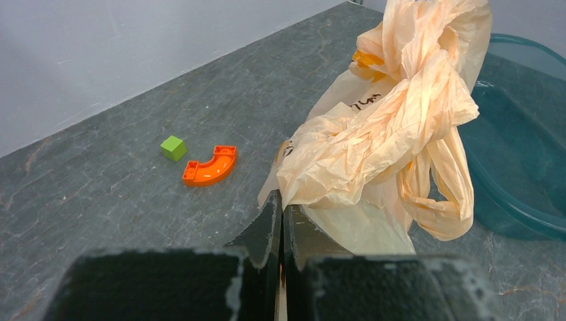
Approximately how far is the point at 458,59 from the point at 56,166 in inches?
20.94

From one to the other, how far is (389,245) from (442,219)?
0.03m

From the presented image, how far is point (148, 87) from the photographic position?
1.815ft

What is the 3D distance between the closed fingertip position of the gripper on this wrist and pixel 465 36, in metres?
0.14

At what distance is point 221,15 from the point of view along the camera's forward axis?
1.892 ft

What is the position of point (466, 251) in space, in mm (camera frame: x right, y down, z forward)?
(212, 106, 340)

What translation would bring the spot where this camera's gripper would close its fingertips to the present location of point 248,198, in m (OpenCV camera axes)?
(-0.051, 0.031, 0.244)

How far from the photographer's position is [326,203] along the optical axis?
0.12 m

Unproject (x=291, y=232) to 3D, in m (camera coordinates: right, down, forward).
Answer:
(0.001, 0.023, 0.093)

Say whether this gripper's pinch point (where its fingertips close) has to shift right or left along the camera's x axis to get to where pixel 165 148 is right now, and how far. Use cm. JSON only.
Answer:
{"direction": "left", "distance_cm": 17.7}

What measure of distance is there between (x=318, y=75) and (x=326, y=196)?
0.49 meters

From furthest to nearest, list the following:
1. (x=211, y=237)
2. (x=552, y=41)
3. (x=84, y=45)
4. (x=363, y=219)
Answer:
(x=552, y=41) → (x=84, y=45) → (x=211, y=237) → (x=363, y=219)

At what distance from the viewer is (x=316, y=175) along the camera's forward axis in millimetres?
121

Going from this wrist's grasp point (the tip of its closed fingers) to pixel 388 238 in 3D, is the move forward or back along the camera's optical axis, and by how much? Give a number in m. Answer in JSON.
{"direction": "forward", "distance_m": 0.022}

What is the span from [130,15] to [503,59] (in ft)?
2.11

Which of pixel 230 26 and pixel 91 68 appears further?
pixel 230 26

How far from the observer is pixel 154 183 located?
412 mm

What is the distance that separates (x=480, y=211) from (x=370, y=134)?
0.958ft

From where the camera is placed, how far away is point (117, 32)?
0.47 metres

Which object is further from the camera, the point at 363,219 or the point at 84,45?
the point at 84,45

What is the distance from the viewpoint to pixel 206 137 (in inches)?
18.50

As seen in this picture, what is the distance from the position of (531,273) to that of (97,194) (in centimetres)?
55.3

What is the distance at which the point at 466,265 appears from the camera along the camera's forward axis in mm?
33

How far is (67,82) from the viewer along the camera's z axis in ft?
1.51

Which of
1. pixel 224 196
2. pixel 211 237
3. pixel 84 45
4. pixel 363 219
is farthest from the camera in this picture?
pixel 84 45

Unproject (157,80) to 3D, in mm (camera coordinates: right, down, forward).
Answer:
(-253, -158, 559)
